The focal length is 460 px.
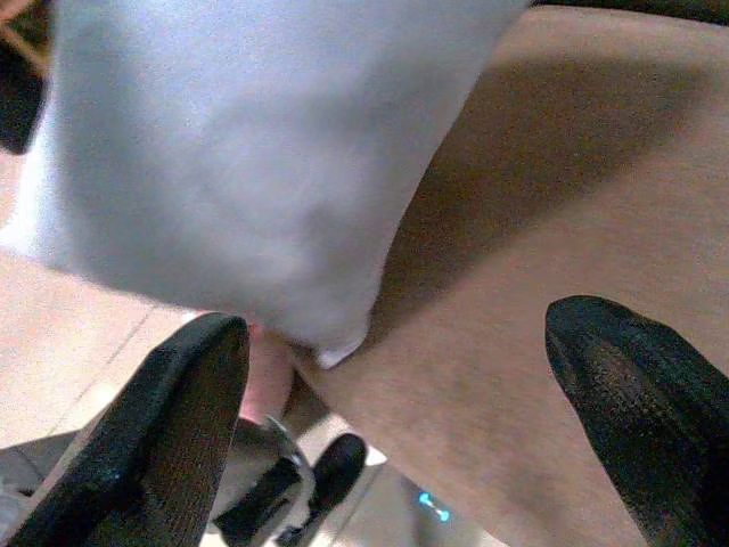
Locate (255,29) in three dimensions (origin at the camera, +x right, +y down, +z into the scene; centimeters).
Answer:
(-4.4, -9.9, 18.8)

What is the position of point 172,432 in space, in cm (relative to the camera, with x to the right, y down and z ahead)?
(-2.8, 2.4, 6.7)

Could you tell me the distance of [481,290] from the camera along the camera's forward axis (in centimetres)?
36.0

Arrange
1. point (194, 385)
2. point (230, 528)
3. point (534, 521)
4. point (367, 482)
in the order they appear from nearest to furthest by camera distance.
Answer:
1. point (194, 385)
2. point (534, 521)
3. point (230, 528)
4. point (367, 482)

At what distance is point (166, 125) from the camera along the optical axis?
0.197 metres

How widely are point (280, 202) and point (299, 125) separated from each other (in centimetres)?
3.9

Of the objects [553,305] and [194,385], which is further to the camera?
[553,305]

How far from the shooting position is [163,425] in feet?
0.214

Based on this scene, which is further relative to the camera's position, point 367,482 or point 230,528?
point 367,482

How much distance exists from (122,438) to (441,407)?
303 mm

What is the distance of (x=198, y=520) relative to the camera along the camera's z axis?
75 millimetres

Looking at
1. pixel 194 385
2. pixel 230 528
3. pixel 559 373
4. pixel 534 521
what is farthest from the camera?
pixel 230 528

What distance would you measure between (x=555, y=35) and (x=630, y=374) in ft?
1.734

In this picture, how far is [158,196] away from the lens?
21.6 cm

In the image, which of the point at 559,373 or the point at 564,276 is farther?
the point at 564,276

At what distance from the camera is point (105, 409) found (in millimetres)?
67

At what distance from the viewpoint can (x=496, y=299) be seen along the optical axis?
0.354 m

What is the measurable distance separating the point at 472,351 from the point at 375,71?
21.7 cm

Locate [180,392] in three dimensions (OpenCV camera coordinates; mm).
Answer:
(-28, 19, 71)

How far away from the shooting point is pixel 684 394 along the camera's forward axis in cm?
6.4

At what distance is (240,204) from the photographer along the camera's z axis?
0.748 ft

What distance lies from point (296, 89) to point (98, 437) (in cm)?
17.5

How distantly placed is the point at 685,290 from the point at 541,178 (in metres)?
0.138
